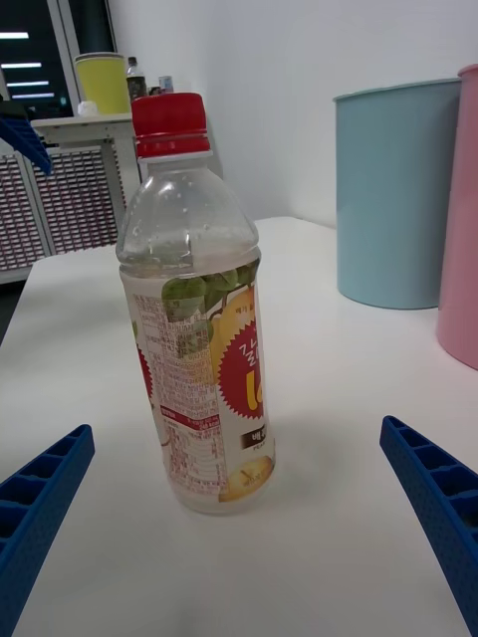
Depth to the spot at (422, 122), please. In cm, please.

approx. 34.9cm

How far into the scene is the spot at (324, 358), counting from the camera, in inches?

approx. 14.0in

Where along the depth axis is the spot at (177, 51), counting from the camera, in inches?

approx. 58.0in

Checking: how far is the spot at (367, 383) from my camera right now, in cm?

approx. 31.5cm

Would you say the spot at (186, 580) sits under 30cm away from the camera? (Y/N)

Y

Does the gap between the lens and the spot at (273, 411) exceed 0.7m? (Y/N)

N

